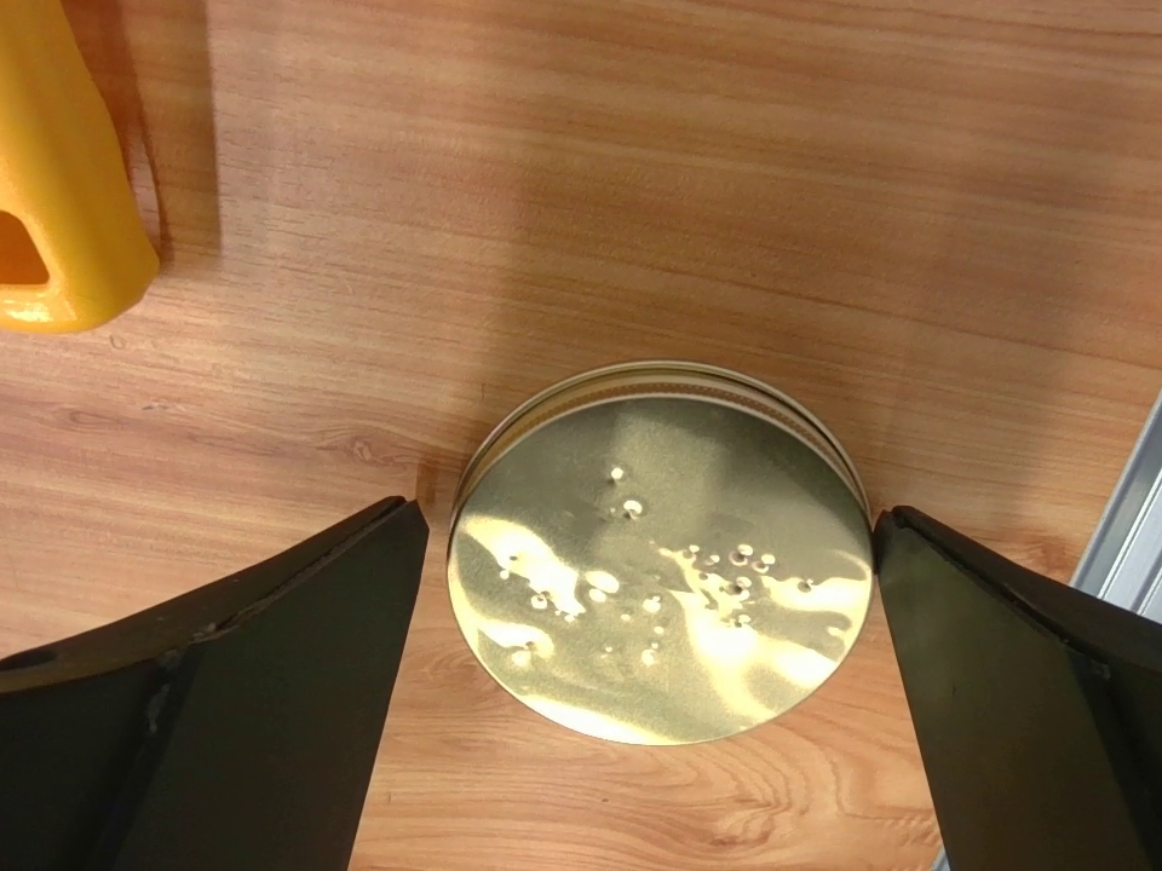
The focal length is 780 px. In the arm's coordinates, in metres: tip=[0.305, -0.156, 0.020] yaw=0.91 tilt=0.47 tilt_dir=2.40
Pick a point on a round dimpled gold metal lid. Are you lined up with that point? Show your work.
Round dimpled gold metal lid: pixel (657, 570)
Where the gripper would land: (647, 522)
Gap right in the picture ≈ 0.001 m
Gap up in the picture ≈ -0.005 m
Picture right, in the arm's axes = (cos(yaw), sin(yaw)) = (cos(0.91), sin(0.91)) = (0.614, 0.790)
Picture up, in the arm's axes = (-sin(yaw), cos(yaw)) = (-0.790, 0.614)
Move = gap right × picture right + gap up × picture up = 0.001 × (0.614, 0.790) + (-0.005) × (-0.790, 0.614) = (0.005, -0.002) m
New position = tip + move = (0.305, -0.156) + (0.005, -0.002) = (0.310, -0.158) m
Length of the move = √(0.005² + (-0.002)²) = 0.005 m
Lined up (within 0.02 m)? 0.005 < 0.02, so yes
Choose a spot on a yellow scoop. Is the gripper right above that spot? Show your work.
Yellow scoop: pixel (7, 171)
Where the gripper would land: (647, 522)
Gap right in the picture ≈ -0.085 m
Gap up in the picture ≈ 0.067 m
Picture right, in the arm's axes = (cos(yaw), sin(yaw)) = (cos(0.91), sin(0.91)) = (0.614, 0.790)
Picture up, in the arm's axes = (-sin(yaw), cos(yaw)) = (-0.790, 0.614)
Move = gap right × picture right + gap up × picture up = -0.085 × (0.614, 0.790) + 0.067 × (-0.790, 0.614) = (-0.105, -0.026) m
New position = tip + move = (0.305, -0.156) + (-0.105, -0.026) = (0.200, -0.182) m
Length of the move = √((-0.105)² + (-0.026)²) = 0.108 m
Lined up (within 0.02 m)? 0.108 ≥ 0.02, so no
